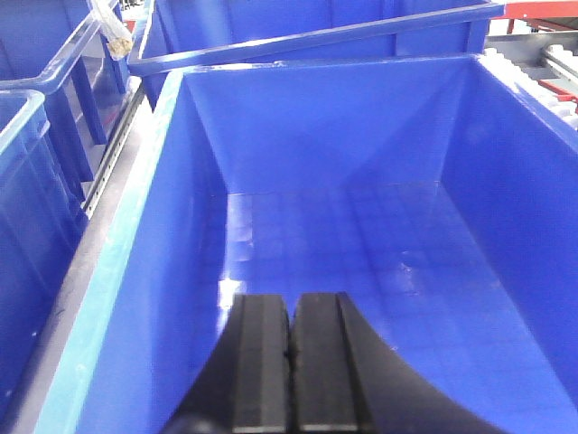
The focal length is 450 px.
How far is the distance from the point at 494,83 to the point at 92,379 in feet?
1.447

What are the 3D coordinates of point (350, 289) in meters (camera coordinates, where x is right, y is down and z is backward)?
(0.063, 0.089, -0.452)

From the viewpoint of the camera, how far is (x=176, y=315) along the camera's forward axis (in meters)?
0.366

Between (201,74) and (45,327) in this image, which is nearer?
(45,327)

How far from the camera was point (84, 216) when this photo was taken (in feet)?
1.764

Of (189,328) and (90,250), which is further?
(90,250)

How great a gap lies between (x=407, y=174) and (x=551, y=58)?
577 millimetres

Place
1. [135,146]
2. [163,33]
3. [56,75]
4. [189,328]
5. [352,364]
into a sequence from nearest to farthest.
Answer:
[352,364]
[189,328]
[56,75]
[135,146]
[163,33]

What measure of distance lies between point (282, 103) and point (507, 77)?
23.7 cm

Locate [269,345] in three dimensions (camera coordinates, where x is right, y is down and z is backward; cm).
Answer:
(-0.4, 2.9, -9.0)

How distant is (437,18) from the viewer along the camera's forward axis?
56.5cm

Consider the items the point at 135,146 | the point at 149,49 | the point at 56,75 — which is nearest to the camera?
the point at 56,75

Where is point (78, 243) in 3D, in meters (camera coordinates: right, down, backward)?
(-0.240, 0.048, -0.515)

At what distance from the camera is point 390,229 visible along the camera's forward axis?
525mm

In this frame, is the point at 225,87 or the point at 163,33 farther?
the point at 163,33

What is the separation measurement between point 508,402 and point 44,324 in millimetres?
415

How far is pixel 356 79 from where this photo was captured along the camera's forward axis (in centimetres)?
51.2

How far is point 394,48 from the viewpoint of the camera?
575mm

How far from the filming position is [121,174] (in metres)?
0.635

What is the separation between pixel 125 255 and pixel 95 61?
0.510 metres

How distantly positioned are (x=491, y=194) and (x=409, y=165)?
132mm

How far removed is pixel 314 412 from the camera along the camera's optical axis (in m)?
0.074

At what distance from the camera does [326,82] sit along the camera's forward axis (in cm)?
51.2
